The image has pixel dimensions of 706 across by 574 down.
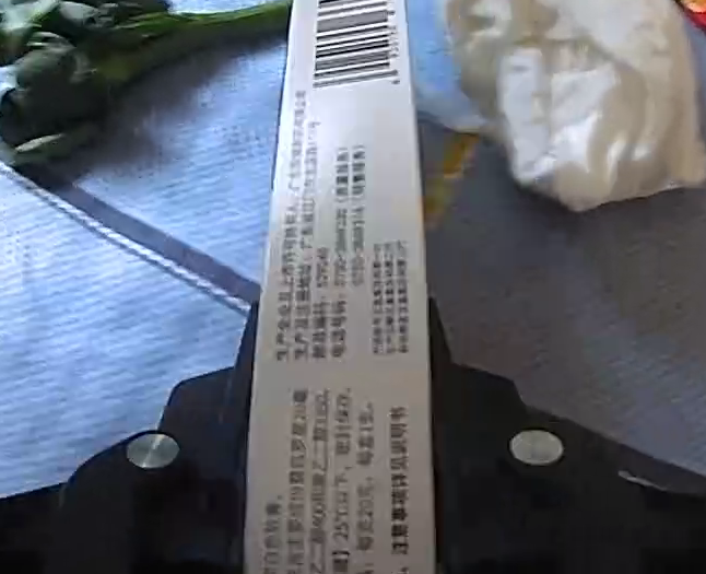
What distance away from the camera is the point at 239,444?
0.09 meters

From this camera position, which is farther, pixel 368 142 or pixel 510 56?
pixel 510 56

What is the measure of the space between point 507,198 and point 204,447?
9.1cm

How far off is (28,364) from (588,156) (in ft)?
0.39

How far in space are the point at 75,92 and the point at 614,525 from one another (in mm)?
144

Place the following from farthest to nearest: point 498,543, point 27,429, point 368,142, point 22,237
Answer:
point 22,237 → point 27,429 → point 368,142 → point 498,543

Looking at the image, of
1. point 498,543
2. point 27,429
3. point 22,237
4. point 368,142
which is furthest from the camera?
point 22,237

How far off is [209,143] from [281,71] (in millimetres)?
29

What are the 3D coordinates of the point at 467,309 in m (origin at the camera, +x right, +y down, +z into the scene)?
(0.023, 0.005, 0.136)

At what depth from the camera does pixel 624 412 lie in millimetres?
125

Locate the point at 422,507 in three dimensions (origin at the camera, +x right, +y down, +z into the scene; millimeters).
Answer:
(8, 26, 76)

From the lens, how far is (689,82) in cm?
12.1

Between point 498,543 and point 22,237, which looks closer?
point 498,543

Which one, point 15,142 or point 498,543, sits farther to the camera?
point 15,142

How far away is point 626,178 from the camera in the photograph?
0.12 meters

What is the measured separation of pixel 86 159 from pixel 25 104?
0.02m

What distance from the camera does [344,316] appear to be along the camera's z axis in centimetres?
9.0

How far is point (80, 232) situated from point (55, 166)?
22 mm

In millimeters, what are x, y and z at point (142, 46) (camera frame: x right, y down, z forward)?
(-56, -61, 162)

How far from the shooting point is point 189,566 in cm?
7.2

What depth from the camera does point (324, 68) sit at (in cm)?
11.1

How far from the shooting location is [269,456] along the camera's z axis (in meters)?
0.08

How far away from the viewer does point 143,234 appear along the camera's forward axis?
14.5 centimetres
